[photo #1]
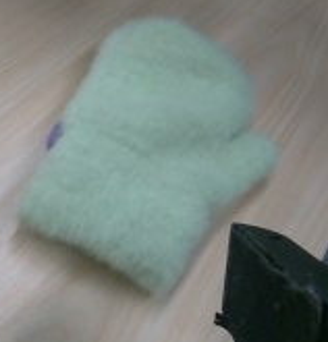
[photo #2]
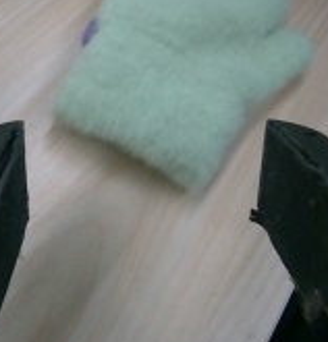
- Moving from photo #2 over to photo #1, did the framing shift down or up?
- Up
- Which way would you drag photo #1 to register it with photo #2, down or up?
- Up
